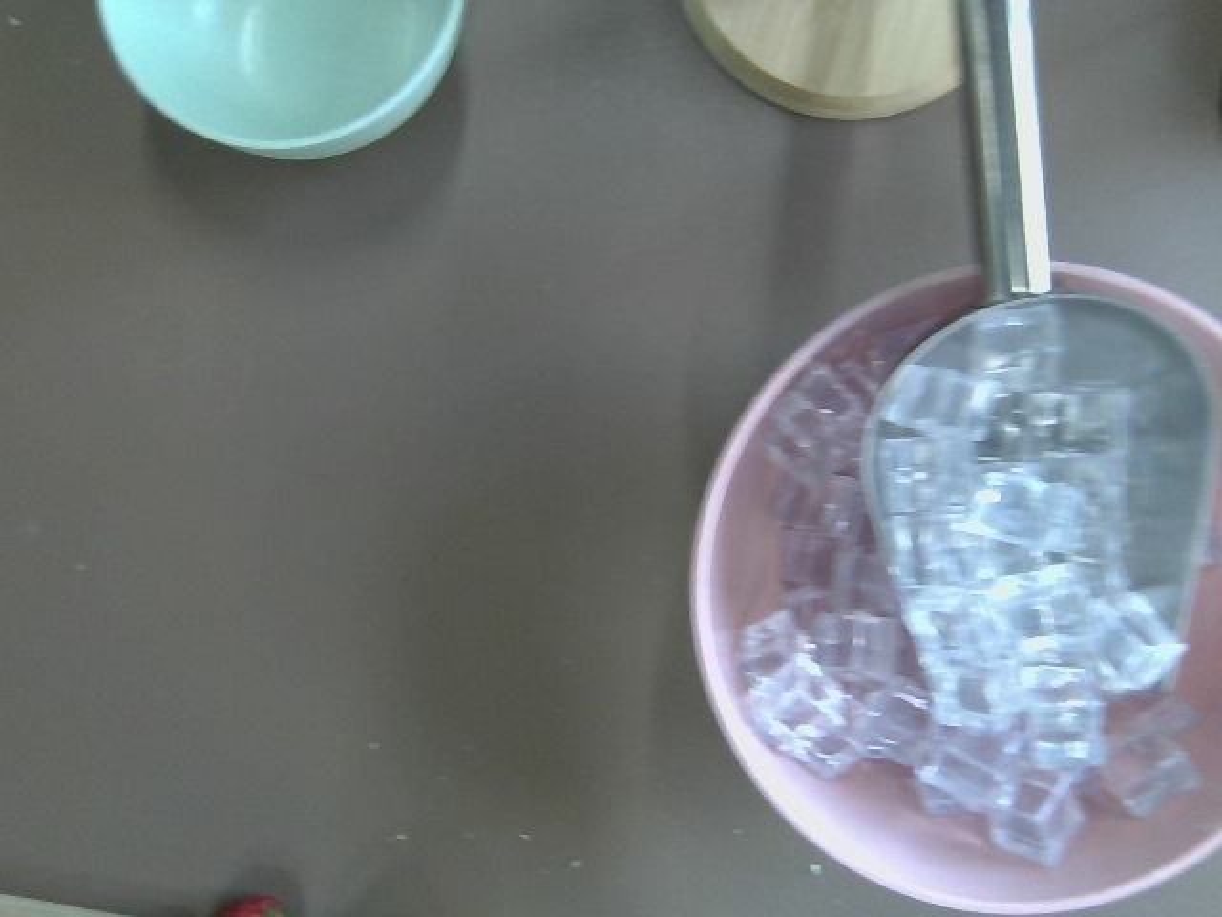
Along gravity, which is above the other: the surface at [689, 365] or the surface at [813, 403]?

The surface at [813, 403].

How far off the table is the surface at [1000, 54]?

12.8 cm.

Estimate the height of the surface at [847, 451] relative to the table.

5.1 cm.

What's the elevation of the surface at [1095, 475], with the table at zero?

9.1 cm.

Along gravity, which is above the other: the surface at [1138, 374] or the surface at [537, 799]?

The surface at [1138, 374].

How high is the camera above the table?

36.9 cm.

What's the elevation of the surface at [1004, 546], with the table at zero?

9.0 cm.

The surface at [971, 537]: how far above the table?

8.9 cm.

